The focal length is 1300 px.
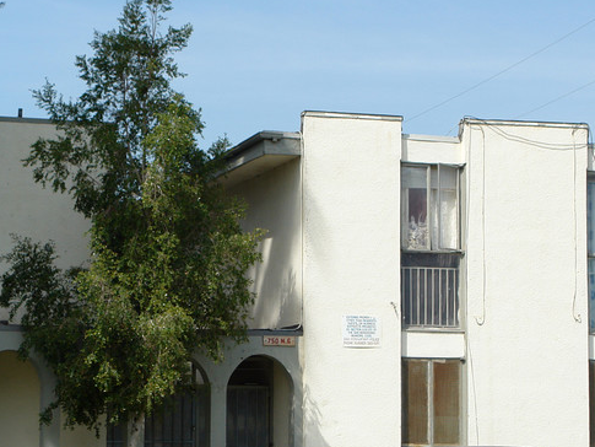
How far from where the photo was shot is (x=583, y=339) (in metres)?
21.6

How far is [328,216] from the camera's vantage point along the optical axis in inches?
810

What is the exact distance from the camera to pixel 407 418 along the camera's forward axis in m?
20.9

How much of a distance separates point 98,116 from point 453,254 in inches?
248

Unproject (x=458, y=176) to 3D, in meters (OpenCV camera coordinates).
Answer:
(2.60, -0.76, 21.56)

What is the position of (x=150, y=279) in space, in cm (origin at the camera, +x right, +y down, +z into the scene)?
(-207, 78, 1813)

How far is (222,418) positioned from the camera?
2007 centimetres

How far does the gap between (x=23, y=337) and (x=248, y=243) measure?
12.4ft

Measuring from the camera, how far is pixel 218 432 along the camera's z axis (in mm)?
20042

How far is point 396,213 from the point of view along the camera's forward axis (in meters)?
20.9

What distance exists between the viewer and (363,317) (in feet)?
67.6

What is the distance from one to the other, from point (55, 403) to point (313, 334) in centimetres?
417

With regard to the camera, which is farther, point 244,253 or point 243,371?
point 243,371

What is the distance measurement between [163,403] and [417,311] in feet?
14.6

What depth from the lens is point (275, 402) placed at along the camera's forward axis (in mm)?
21818

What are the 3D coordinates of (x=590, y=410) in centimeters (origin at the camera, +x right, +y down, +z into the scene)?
(479, 308, 2172)

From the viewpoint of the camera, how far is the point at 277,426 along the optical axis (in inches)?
852

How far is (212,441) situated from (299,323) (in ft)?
7.52

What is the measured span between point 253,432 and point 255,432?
0.05 m
